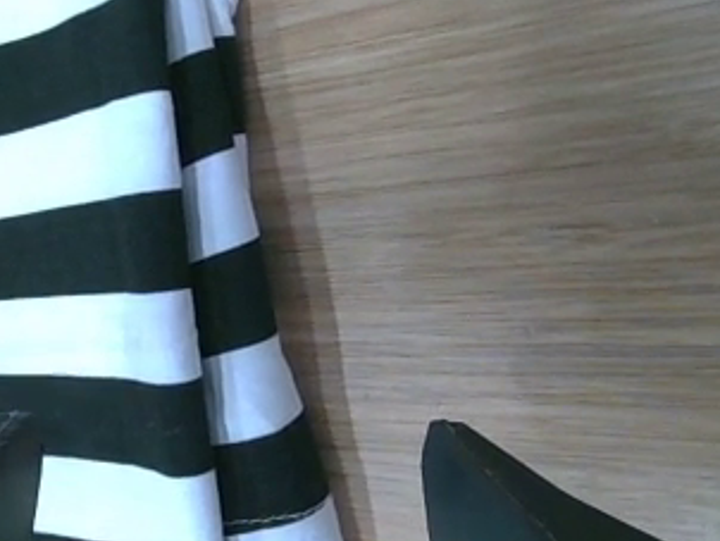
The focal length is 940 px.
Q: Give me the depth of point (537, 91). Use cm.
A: Around 16.9 cm.
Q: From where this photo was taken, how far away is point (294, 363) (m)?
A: About 0.202 m.
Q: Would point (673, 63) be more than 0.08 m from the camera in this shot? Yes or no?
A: yes
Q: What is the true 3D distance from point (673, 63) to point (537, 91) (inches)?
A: approx 0.9 in
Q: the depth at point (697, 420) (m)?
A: It's roughly 0.166 m from the lens.
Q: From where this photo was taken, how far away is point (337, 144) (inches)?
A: Around 7.4 in.
